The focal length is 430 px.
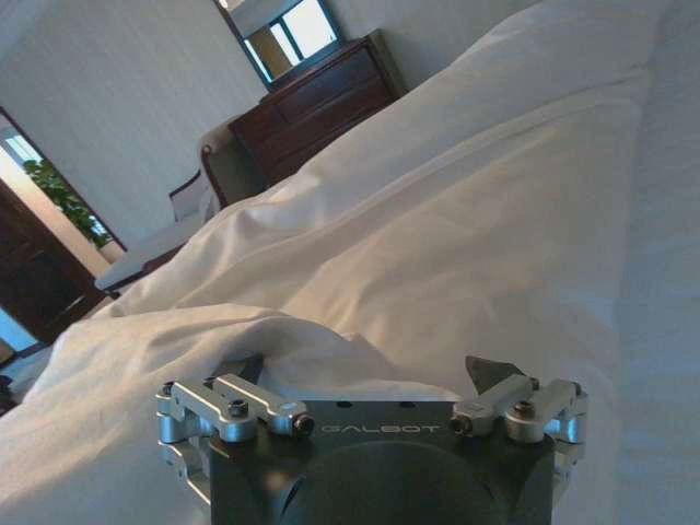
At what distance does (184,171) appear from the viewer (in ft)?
12.751

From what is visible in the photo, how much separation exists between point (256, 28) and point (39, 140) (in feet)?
8.149

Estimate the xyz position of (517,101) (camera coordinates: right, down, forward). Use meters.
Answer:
(0.197, -0.187, 0.487)

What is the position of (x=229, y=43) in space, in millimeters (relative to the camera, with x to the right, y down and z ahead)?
(-870, -1663, 3195)

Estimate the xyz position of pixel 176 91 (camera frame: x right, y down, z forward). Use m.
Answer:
(-1.377, -1.419, 3.483)

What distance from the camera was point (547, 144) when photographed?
0.436 meters

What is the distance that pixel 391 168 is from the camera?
45.1 centimetres

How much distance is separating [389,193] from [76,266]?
17.598 feet

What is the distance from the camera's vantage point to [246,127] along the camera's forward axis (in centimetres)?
304.9

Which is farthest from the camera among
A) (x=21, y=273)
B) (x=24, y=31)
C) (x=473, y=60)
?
(x=21, y=273)

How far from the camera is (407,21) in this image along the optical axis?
292.2 cm

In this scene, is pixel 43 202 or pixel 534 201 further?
pixel 43 202

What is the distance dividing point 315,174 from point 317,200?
1.56 inches

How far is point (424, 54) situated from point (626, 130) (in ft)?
9.216

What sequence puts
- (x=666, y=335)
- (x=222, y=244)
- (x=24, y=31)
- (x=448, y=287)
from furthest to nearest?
(x=24, y=31), (x=222, y=244), (x=666, y=335), (x=448, y=287)

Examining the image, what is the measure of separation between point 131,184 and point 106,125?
0.563 m

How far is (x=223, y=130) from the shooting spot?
3014mm

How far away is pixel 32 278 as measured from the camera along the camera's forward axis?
4.460 m

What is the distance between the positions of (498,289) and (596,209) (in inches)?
7.04

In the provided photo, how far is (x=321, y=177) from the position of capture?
0.463 meters

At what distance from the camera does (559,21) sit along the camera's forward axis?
22.24 inches

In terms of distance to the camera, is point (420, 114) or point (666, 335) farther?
point (420, 114)

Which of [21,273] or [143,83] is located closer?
[143,83]
